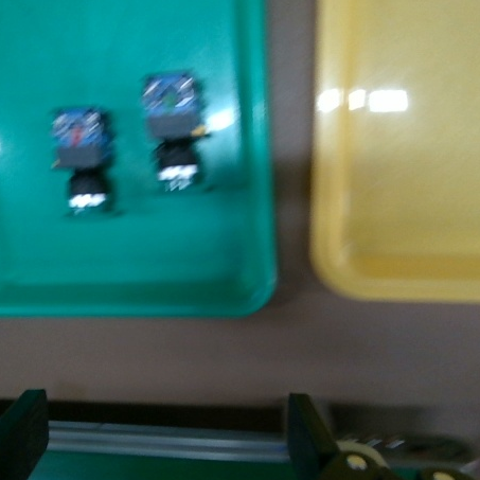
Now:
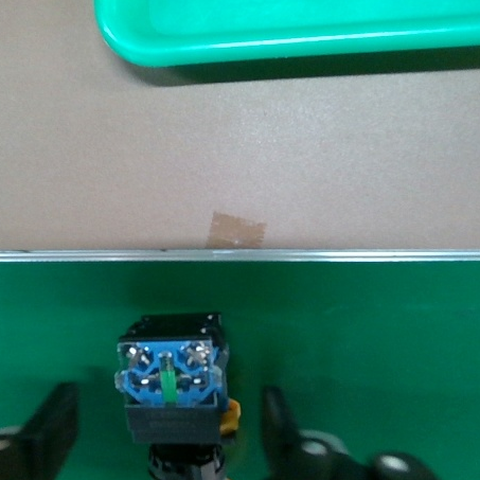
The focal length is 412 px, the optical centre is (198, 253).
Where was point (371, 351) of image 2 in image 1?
out of view
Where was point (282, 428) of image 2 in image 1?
on the gripper
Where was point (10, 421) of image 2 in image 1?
out of view
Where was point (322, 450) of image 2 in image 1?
on the gripper
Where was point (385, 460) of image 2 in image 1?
on the gripper
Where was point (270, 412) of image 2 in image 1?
on the gripper
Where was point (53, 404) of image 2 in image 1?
on the gripper
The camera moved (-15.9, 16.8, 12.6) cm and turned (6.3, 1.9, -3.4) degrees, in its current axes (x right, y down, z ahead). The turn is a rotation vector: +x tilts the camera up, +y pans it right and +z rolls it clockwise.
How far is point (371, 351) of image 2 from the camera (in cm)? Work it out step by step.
Same point in image 1: out of view, so can't triangulate
Estimated depth ~ 15.4 cm
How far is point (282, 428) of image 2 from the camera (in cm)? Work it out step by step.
Same point in image 1: it moves with the camera, so can't triangulate
Estimated depth ~ 12.2 cm
